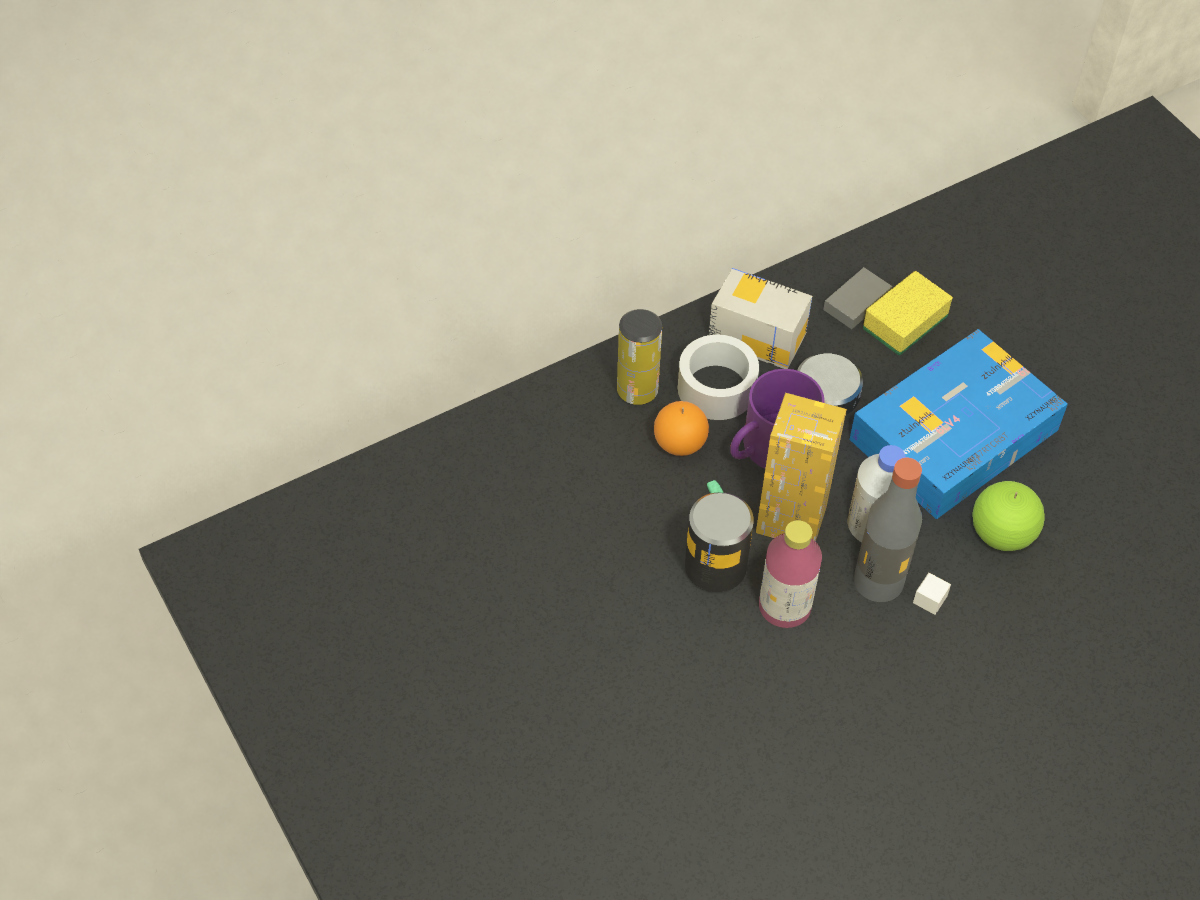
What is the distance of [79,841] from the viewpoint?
9.209 feet

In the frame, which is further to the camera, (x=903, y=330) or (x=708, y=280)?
(x=708, y=280)

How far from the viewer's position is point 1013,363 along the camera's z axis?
2.277 meters

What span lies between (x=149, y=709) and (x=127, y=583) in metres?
0.251

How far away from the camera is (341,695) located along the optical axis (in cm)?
205.4

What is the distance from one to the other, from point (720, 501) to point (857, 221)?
1644mm

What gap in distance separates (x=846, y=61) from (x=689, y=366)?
5.851ft

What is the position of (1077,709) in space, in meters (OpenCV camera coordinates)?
(0.544, 0.296, 2.055)

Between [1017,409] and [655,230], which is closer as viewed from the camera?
[1017,409]

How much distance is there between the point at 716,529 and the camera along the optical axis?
2.061 meters

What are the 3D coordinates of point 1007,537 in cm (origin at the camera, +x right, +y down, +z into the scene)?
(48.1, 10.3, 213.0)

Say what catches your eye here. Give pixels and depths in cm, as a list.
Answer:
- can [835, 379]: 228.7 cm
- block [931, 593]: 211.0 cm

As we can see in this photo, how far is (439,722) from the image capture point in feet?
6.677

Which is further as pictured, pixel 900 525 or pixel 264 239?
pixel 264 239

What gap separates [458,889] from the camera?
1.920m

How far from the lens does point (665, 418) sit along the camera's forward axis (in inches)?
87.37

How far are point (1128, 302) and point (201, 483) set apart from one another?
1642mm

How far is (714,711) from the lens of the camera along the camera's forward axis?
6.719 ft
